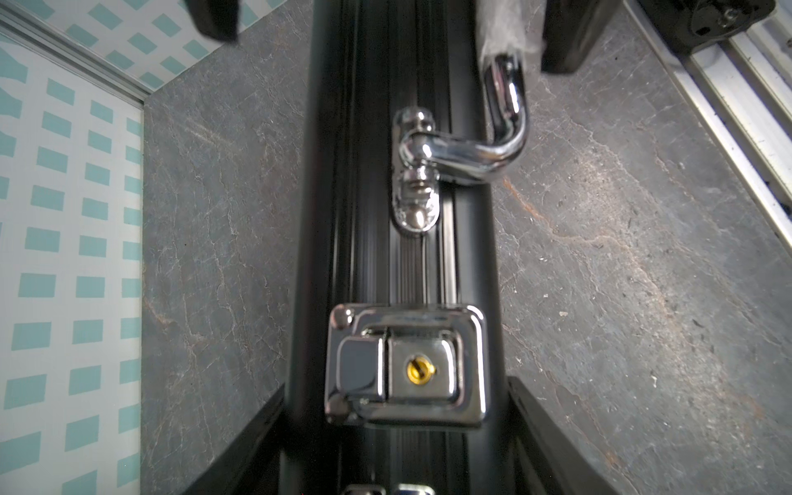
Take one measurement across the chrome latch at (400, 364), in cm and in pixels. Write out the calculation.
True size ≈ 3.8 cm
Edges: (326, 363), (485, 366)
Apparent size = √((485 - 326)² + (366 - 363)²) = 159 px
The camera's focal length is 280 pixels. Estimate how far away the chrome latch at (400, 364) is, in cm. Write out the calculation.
Depth = focal length · true size / apparent size = 280 · 3.8 / 159 = 6.7 cm
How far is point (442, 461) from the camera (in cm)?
6.7
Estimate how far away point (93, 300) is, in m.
0.41
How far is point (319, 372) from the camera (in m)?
0.07
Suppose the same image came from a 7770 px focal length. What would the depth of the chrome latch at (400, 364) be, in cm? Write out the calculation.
Depth = focal length · true size / apparent size = 7770 · 3.8 / 159 = 185.7 cm
